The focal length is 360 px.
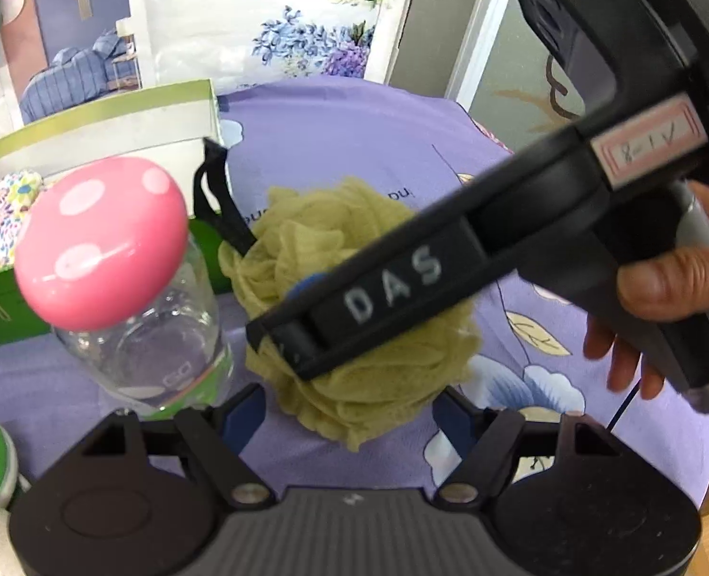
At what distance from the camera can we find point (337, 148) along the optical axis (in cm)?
34.5

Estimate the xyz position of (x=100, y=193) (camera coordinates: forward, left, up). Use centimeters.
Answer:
(8.4, 7.6, 2.9)

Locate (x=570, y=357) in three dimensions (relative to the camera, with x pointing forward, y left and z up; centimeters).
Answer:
(23.1, -16.5, -5.2)

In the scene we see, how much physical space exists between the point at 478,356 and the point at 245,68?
411mm

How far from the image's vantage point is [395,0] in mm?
366

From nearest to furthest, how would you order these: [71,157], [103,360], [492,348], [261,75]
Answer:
[103,360], [492,348], [71,157], [261,75]

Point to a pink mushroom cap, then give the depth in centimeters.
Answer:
[102,244], 7.8 centimeters

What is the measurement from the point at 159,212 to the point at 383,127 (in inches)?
13.97

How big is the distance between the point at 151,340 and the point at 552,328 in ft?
0.880

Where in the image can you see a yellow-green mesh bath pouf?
(386, 377)

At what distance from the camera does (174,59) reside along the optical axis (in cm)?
31.5

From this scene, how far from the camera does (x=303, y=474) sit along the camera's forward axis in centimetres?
15.6

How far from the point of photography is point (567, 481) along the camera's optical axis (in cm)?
5.2

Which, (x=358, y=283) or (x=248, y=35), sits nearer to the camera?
(x=358, y=283)

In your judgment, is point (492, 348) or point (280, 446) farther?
point (492, 348)

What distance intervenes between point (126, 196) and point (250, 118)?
323 millimetres

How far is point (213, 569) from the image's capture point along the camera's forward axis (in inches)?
1.39

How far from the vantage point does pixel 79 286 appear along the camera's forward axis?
0.247 feet

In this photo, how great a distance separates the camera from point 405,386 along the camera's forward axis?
126mm

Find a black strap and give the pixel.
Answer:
(221, 201)
